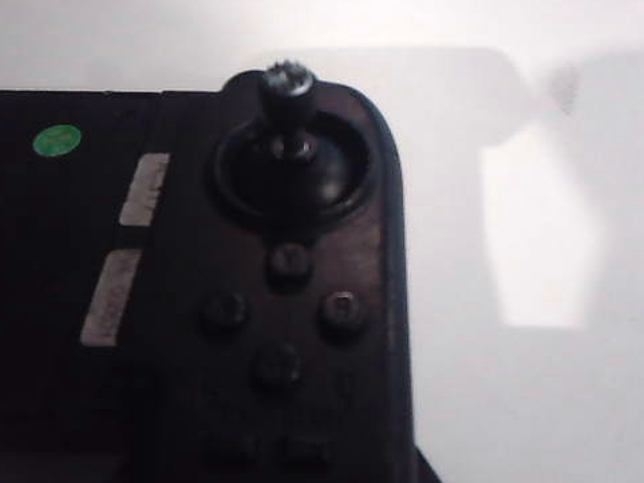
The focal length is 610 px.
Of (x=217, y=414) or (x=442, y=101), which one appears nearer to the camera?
(x=217, y=414)

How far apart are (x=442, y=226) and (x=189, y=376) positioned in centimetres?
8.1

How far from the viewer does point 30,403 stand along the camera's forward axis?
97mm

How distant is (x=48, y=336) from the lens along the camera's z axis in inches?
4.06

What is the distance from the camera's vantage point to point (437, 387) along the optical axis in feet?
0.420

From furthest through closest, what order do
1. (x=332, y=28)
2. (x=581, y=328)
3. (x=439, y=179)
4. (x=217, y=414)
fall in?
(x=332, y=28)
(x=439, y=179)
(x=581, y=328)
(x=217, y=414)

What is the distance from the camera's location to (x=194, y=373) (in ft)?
0.280

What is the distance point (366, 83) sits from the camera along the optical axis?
17.0cm

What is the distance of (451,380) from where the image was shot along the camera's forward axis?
0.129 metres

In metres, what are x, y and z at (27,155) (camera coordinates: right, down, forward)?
(-0.060, -0.018, 0.126)

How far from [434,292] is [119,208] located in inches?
2.76

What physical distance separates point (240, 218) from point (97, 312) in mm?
29

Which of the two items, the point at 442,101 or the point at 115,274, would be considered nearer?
the point at 115,274

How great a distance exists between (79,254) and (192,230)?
2.6 centimetres

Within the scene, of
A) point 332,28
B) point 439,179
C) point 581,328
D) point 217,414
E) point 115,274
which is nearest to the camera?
point 217,414

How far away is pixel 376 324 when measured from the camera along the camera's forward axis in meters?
0.086

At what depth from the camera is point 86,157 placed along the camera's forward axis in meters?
0.125

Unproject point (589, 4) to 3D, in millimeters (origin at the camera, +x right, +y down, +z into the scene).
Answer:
(82, -73, 183)

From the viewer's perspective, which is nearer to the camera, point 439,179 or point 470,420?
point 470,420

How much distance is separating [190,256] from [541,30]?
13.6 cm

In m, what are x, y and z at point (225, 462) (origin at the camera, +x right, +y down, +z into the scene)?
(-0.012, 0.028, 0.078)

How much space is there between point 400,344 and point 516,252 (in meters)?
0.068

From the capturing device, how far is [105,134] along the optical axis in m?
0.129
